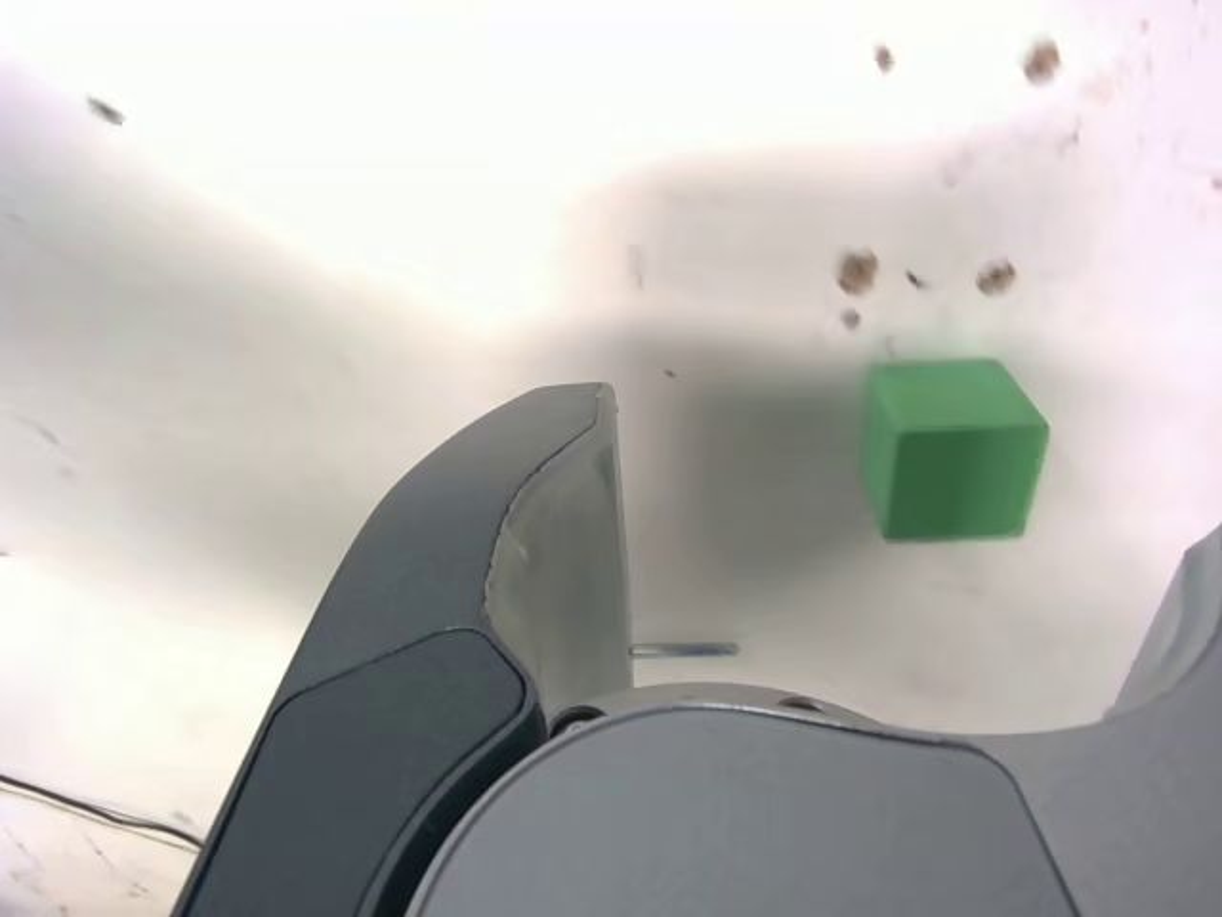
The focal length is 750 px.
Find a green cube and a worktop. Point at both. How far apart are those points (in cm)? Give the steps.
Green cube: pixel (949, 449), depth ≈ 20.7 cm
Worktop: pixel (287, 228), depth ≈ 22.1 cm
Offset in the image plane ≈ 20.2 cm
Depth offset = 22.1 - 20.7 = 1.4 cm
Distance = √(offset in the image plane² + depth offset²) = √(20.2² + 1.4²) = 20.2 cm
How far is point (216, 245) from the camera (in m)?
0.226
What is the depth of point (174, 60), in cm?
19.8
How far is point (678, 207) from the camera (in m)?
0.210
